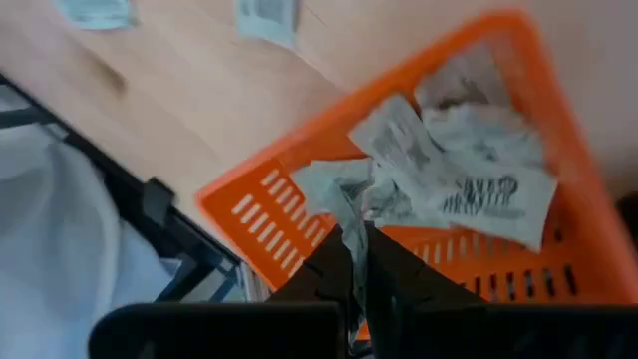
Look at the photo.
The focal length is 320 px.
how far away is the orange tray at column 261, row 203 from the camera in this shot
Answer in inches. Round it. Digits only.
7

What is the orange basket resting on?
A pale wooden surface

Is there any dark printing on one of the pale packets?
Yes, there is.

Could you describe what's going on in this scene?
A dark gripper reaches over an orange slotted basket on a pale wooden surface, with a crumpled pale packet or wrapper between its fingers. More pale packets lie in the basket and a couple sit on the surface nearby. On the left there is a black frame with a whitish, bag-like lining.

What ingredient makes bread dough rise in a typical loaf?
Yeast

